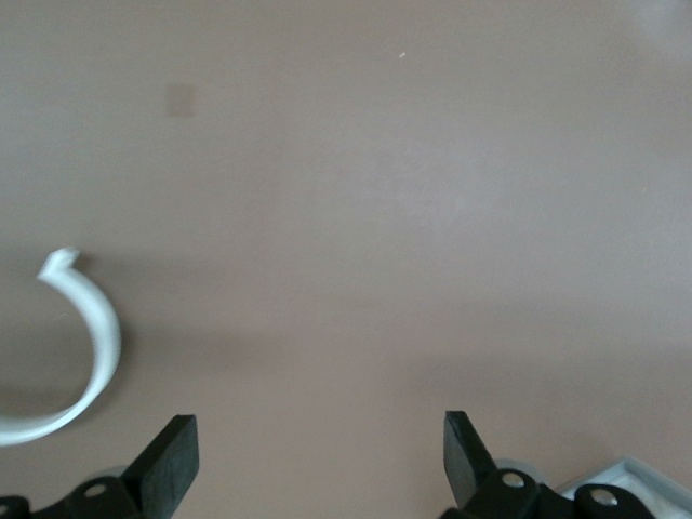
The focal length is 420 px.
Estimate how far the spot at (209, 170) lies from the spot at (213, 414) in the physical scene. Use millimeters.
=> 239
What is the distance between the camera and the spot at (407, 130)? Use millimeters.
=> 419
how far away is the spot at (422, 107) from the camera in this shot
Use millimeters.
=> 419
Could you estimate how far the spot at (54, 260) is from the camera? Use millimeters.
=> 354
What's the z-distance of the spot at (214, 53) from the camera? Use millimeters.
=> 374
